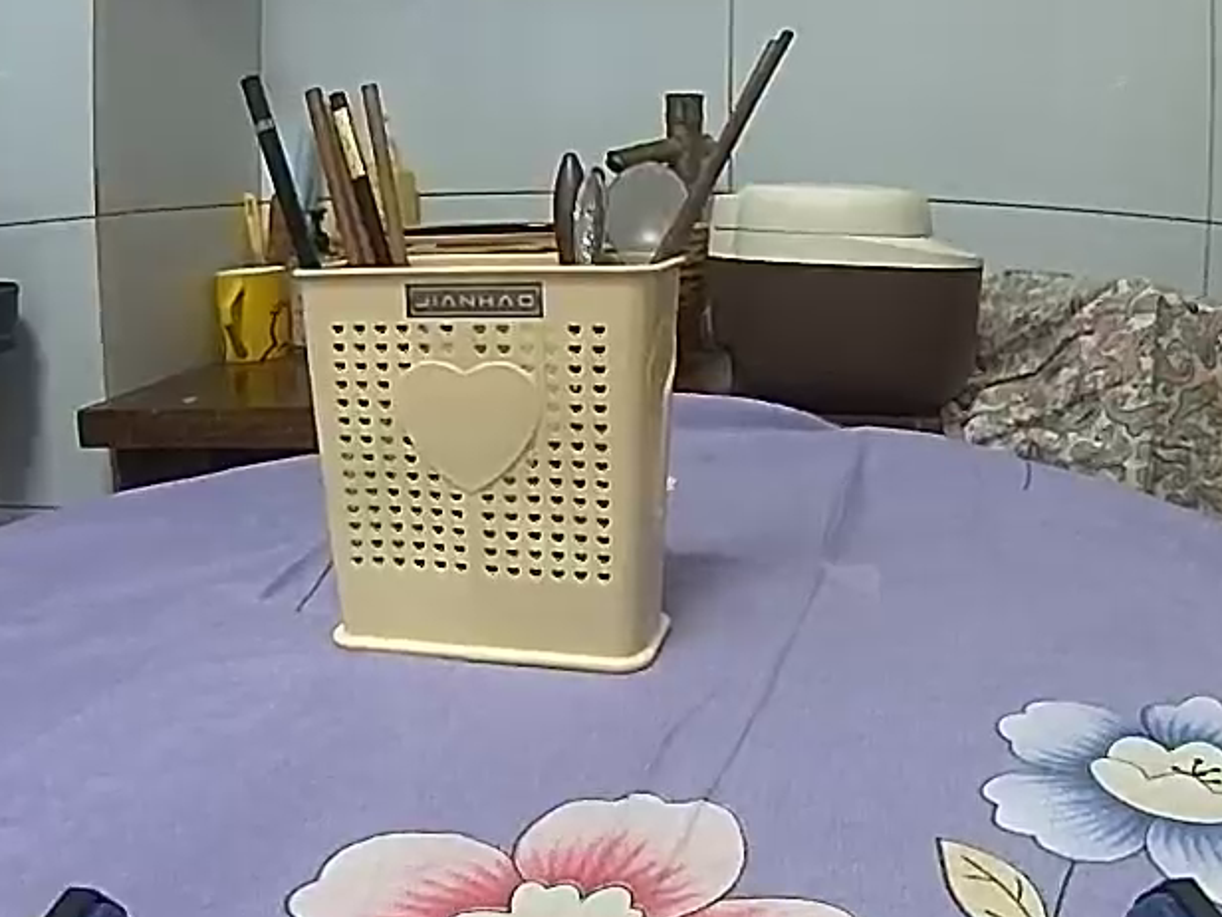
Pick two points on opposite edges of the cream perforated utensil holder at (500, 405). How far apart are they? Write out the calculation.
Physical size ≈ 13.5 cm
Opposite edges: (324, 473), (666, 465)
Apparent size = √((666 − 324)² + (473 − 465)²) = 342 px
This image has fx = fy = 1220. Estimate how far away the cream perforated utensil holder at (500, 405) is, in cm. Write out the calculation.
Distance = focal length × physical size ÷ apparent size = 1220 × 13.5 ÷ 342 = 48.2 cm
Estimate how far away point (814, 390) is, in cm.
99.3
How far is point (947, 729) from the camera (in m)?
0.419
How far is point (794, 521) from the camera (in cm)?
65.6
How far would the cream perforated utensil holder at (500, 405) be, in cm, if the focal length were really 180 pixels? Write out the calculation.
Distance = focal length × physical size ÷ apparent size = 180 × 13.5 ÷ 342 = 7.1 cm
